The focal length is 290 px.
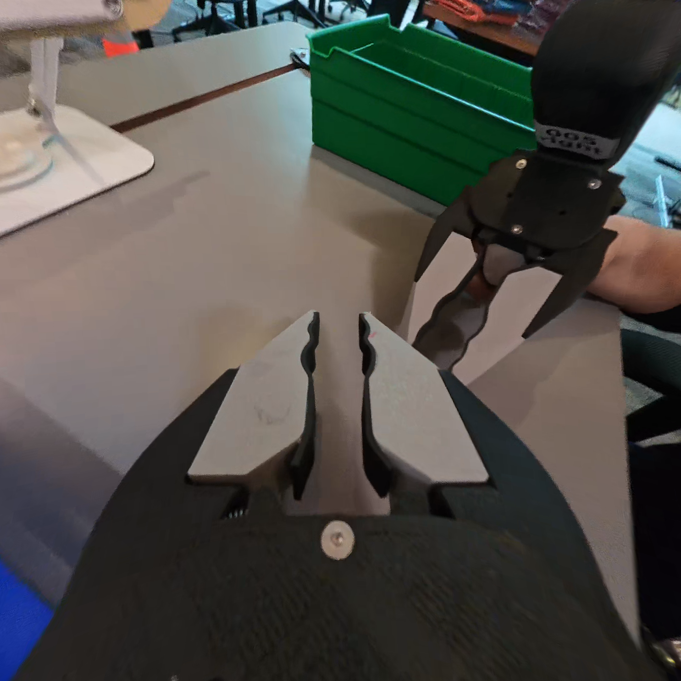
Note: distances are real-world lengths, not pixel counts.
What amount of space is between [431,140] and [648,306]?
11.17 inches

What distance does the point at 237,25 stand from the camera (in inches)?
102.60

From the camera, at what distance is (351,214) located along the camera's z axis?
0.322 meters

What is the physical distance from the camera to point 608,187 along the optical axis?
155 mm

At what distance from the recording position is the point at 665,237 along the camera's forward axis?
26.1 centimetres

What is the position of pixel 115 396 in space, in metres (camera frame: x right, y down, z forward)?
(-0.144, 0.036, 0.183)

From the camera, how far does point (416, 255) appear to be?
0.995 ft

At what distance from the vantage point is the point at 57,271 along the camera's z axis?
0.223 meters

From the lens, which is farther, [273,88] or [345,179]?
[273,88]

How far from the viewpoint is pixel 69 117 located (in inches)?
12.65

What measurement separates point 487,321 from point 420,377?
0.108 m

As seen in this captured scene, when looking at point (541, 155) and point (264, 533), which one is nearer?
point (264, 533)

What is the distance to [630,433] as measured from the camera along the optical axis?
48.2 cm

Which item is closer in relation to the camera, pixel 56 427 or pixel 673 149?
pixel 56 427

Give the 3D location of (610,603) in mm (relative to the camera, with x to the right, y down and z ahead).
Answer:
(44, 43, 46)

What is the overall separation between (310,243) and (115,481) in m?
0.237

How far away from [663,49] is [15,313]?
1.163 ft

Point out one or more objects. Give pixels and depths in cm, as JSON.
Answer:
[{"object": "green bin", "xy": [405, 110], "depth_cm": 30.3}]
